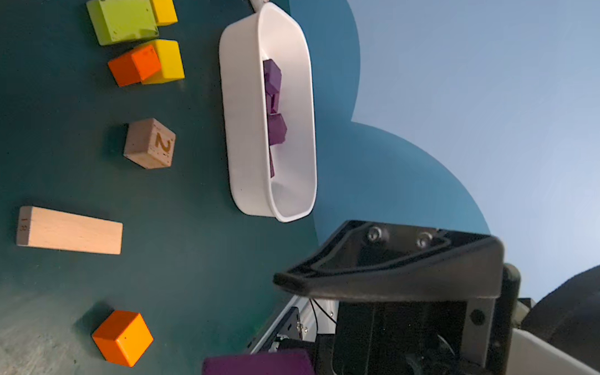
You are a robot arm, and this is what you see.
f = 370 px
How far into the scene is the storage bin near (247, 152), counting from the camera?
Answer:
Approx. 44.9 cm
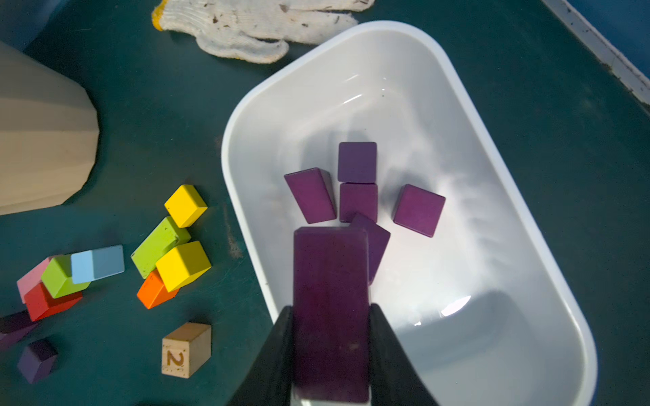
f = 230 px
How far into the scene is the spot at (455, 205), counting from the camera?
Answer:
Approx. 18.6 cm
